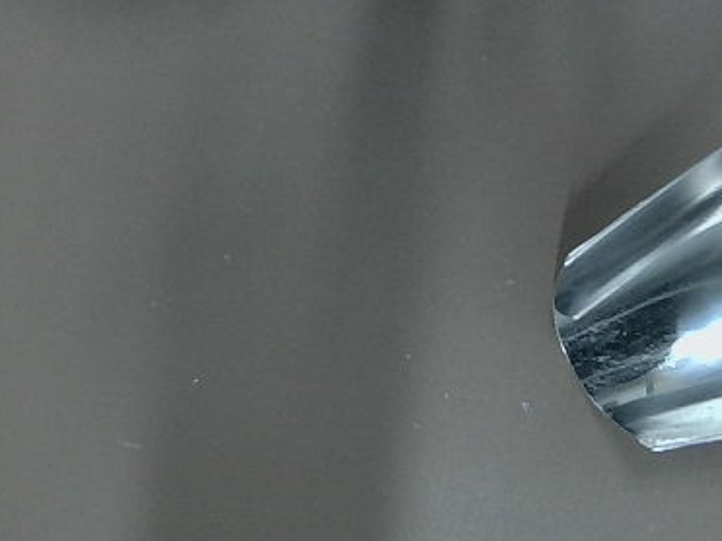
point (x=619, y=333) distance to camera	11.4 inches.
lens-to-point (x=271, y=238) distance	12.5 inches.
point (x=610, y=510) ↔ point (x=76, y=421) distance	7.4 inches.
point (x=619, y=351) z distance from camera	11.5 inches.
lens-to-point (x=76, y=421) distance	13.0 inches.
